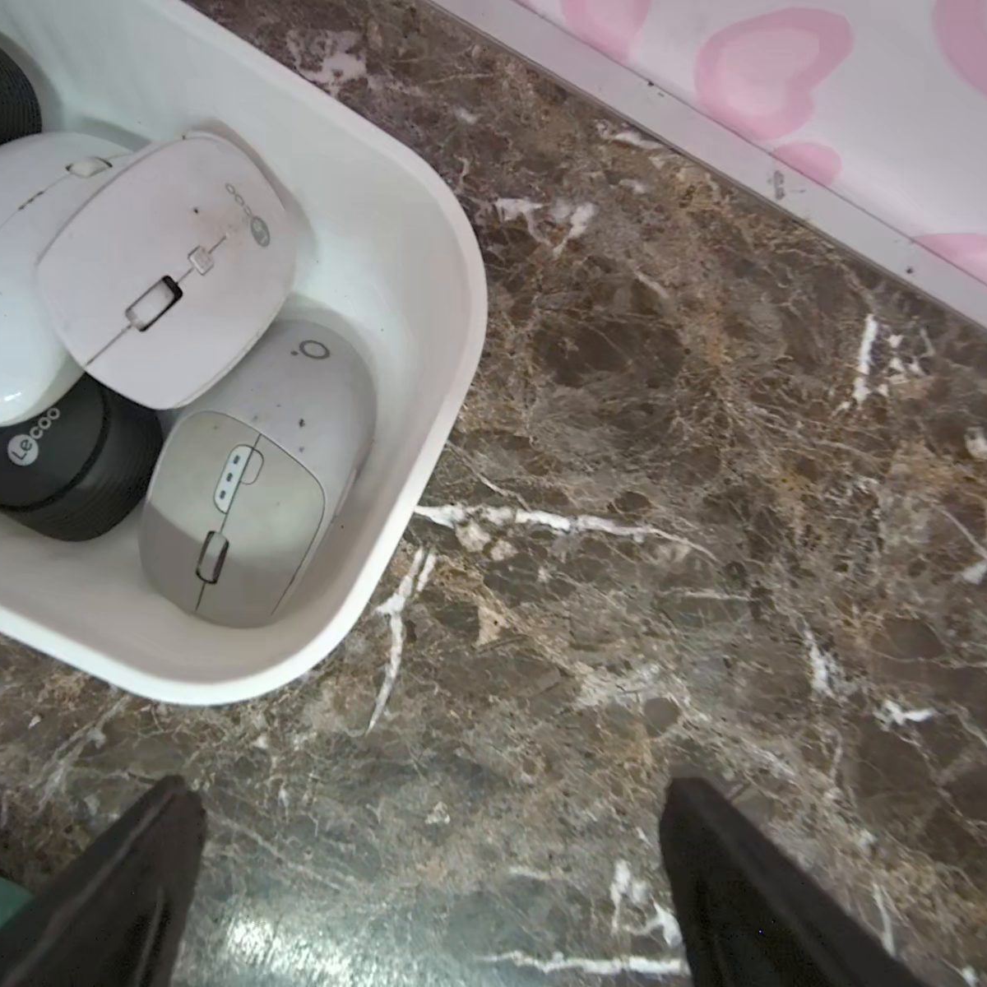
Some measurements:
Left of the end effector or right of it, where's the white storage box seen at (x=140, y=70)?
left

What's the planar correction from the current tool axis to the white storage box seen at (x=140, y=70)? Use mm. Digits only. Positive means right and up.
(-97, 122)

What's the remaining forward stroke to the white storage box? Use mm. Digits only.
162

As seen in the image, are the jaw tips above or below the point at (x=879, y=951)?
above

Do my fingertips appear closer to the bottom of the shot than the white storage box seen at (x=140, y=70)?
yes

